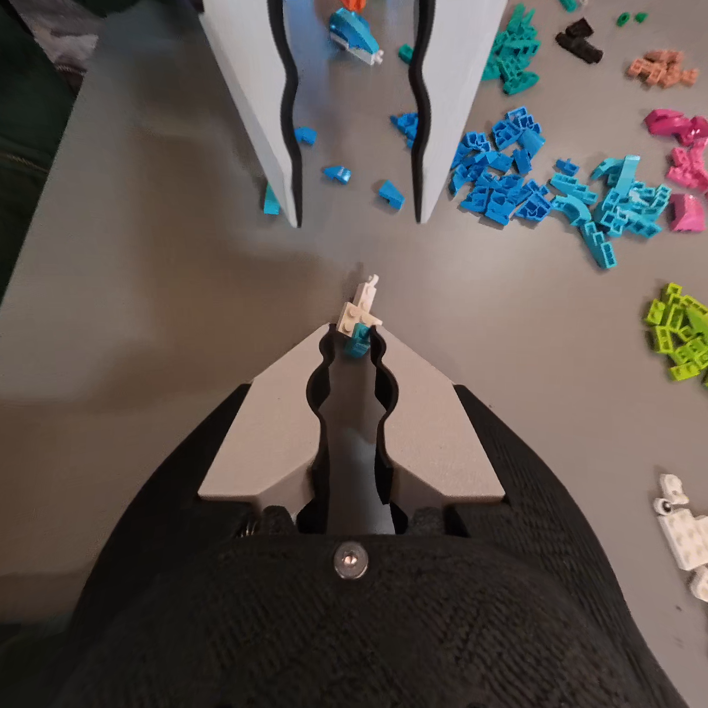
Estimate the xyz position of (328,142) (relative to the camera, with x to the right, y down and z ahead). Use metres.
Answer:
(-0.017, -0.139, 0.195)

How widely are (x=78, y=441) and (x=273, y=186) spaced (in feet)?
0.465

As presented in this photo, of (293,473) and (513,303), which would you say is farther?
(513,303)

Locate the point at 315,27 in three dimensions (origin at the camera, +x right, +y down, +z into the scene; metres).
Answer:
(-0.029, -0.244, 0.222)

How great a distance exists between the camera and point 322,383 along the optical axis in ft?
0.346

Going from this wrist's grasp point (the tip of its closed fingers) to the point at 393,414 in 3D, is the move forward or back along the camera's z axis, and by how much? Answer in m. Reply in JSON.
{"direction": "back", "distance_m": 0.069}

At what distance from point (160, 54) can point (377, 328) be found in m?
0.247

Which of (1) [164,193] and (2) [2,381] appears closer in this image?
(2) [2,381]

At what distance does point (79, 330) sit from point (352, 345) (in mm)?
135

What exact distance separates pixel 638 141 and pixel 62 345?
40.1 centimetres

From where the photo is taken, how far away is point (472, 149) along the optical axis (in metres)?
0.205

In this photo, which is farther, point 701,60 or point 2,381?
point 701,60

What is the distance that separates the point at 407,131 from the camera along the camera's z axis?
0.200 meters

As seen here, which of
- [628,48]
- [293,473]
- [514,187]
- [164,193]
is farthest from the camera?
[628,48]

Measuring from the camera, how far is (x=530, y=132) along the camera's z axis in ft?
0.680

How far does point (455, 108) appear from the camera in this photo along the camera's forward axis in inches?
3.83

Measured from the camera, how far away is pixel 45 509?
0.126 metres

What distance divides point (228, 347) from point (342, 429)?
0.235ft

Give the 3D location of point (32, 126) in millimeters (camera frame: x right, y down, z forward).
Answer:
(-219, -155, 203)

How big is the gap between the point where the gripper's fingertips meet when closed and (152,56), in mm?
232

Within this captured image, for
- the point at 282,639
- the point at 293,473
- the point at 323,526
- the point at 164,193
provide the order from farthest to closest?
the point at 164,193
the point at 323,526
the point at 293,473
the point at 282,639

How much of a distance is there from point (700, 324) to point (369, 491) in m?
0.218

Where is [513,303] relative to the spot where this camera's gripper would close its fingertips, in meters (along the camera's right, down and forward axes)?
(0.096, -0.017, 0.025)

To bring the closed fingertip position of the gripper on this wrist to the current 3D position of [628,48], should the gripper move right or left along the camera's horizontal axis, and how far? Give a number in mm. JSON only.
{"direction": "right", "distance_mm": 237}

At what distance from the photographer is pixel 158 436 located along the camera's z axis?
0.138m

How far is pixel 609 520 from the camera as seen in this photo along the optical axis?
151 mm

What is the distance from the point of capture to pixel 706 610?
0.144m
